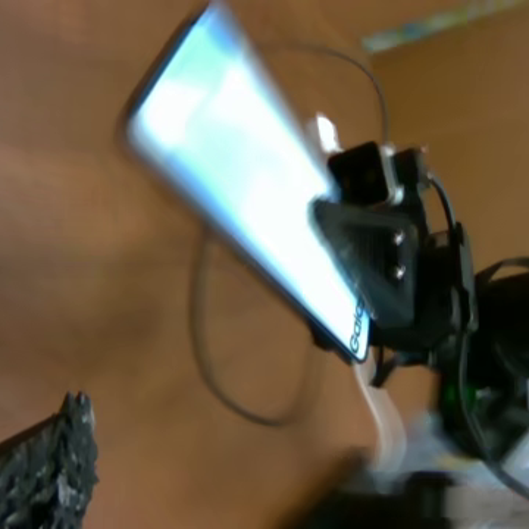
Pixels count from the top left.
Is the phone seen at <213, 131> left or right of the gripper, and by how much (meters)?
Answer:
Left: 0.040 m.
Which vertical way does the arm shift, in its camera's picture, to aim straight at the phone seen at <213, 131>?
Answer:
Up.
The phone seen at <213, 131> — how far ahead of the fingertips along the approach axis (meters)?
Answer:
Roughly 0.104 m.
